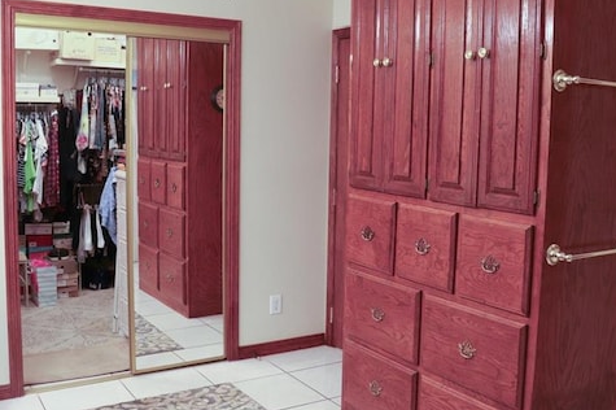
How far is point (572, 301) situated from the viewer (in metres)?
2.41

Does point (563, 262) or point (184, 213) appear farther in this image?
point (184, 213)

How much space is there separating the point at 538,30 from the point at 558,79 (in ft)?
0.62

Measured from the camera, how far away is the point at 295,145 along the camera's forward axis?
14.1ft

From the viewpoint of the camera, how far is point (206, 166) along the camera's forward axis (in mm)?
4123

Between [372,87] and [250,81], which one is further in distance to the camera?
[250,81]

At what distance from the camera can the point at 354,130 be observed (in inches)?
126

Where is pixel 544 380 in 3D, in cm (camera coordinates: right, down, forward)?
(88, 65, 238)

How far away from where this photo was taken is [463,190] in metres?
2.59

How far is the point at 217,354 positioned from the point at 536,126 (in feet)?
8.77

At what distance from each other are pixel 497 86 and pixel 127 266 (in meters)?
2.54

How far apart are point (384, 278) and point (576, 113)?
3.84ft

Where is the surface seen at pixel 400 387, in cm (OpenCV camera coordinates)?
(42, 84, 295)

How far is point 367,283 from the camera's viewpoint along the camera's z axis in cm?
314

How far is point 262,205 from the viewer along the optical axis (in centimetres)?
421

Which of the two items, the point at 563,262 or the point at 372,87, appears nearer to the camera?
the point at 563,262

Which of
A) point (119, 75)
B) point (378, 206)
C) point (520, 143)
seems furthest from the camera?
point (119, 75)

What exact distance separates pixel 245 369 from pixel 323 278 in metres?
0.86

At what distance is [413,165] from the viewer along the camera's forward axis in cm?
284

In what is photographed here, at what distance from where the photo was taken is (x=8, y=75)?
3.36m

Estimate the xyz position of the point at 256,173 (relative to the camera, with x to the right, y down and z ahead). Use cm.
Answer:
(-34, -21, 416)

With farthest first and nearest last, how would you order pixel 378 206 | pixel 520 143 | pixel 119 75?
pixel 119 75, pixel 378 206, pixel 520 143

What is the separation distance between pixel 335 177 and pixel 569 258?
229cm
